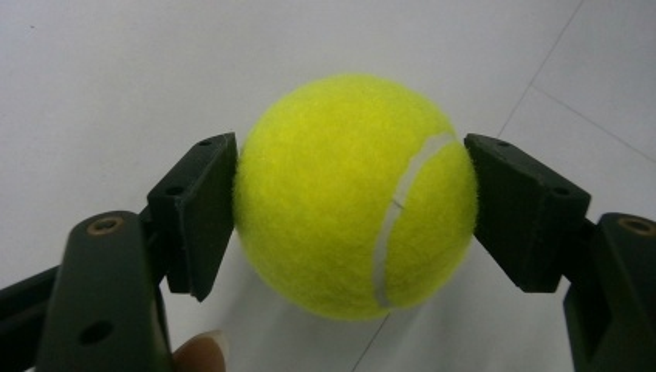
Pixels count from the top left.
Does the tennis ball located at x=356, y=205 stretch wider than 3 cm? Yes.
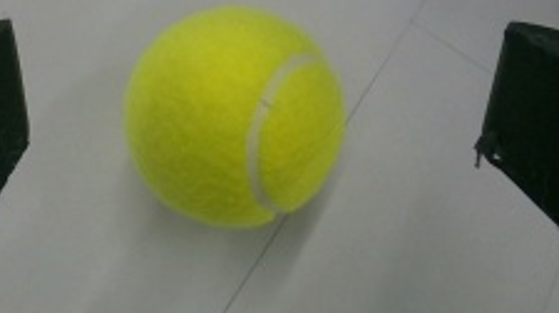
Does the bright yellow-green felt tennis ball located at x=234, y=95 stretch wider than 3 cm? Yes.
